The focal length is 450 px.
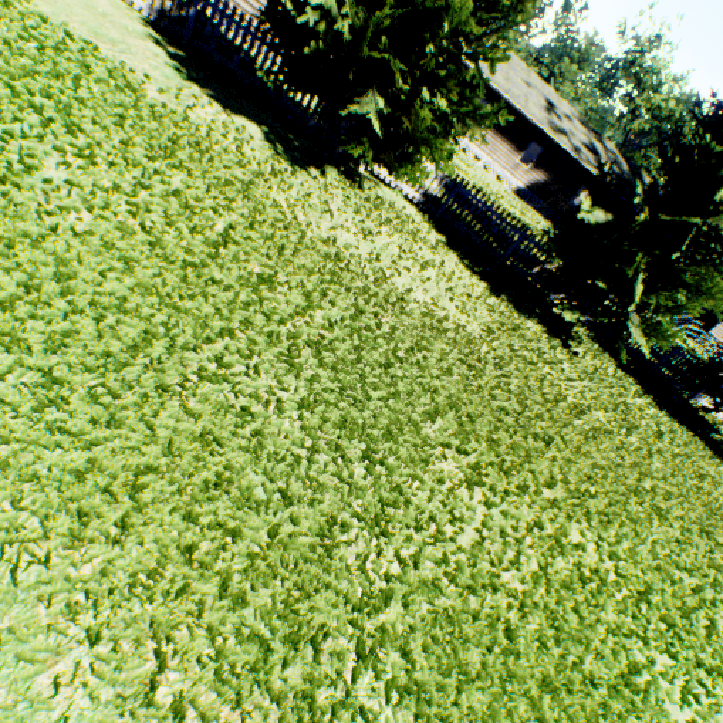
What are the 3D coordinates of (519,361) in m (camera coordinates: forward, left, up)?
(9.03, -3.14, -0.02)

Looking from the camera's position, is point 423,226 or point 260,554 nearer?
point 260,554

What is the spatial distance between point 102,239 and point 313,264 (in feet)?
9.19

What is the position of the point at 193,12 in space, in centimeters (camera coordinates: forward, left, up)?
(1044, 370, 768)

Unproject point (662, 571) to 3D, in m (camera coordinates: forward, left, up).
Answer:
(6.20, -4.21, -2.95)

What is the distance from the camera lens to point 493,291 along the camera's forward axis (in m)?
11.7

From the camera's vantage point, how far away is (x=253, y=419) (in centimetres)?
391

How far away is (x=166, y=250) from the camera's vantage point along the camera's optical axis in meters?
4.92

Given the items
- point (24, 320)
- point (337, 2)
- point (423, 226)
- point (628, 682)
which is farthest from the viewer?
point (423, 226)

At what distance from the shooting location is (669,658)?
4.98 m

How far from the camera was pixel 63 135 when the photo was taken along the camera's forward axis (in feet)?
17.7

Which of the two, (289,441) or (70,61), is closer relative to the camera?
(289,441)

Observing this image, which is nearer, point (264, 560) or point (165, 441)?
point (264, 560)

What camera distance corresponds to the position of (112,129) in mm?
6181

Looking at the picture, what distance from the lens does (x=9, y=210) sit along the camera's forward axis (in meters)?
4.02

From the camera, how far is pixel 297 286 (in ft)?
19.6

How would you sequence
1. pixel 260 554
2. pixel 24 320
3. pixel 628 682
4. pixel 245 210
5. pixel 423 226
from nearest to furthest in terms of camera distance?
pixel 260 554, pixel 24 320, pixel 628 682, pixel 245 210, pixel 423 226

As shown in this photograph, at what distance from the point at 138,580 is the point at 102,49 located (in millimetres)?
8993

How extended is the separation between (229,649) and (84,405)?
188cm

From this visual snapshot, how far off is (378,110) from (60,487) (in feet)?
27.6

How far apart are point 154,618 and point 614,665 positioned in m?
4.38

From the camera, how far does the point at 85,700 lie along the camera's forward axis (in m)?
2.11

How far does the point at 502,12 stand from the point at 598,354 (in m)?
9.02
